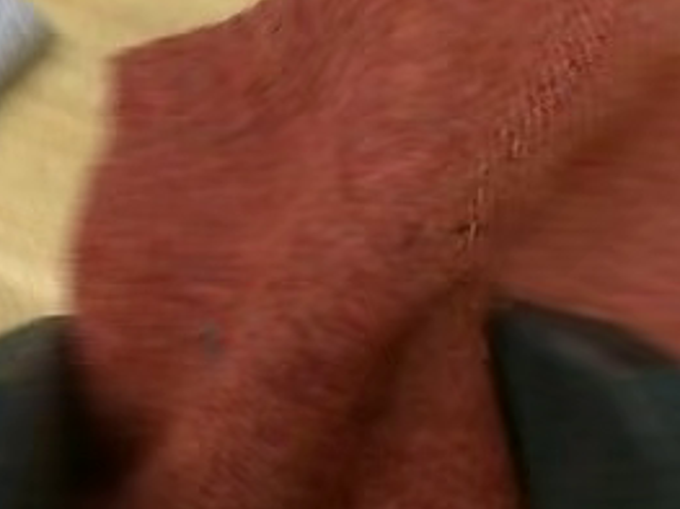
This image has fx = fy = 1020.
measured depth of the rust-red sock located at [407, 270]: 0.088 meters
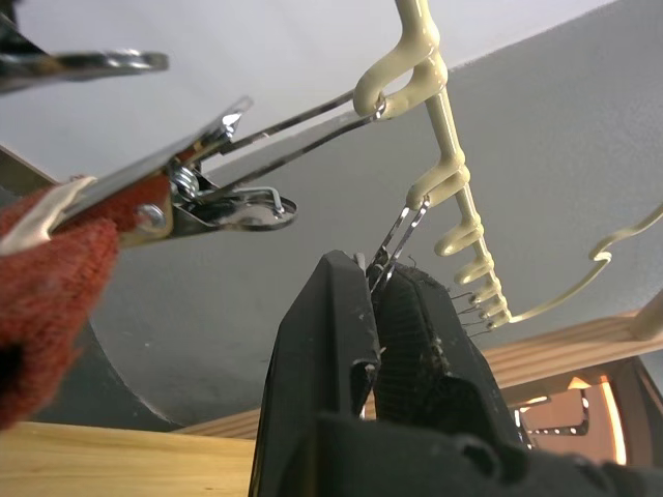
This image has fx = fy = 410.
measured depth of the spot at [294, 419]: 0.061 meters
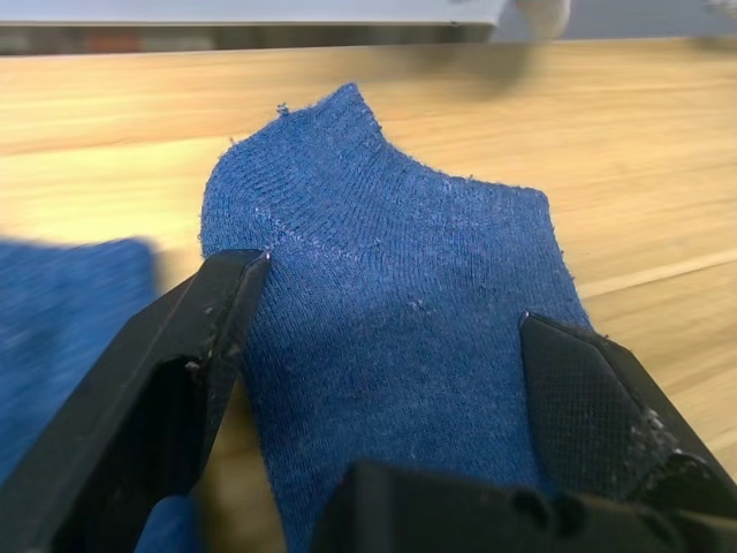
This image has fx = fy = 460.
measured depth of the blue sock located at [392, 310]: 0.104 meters
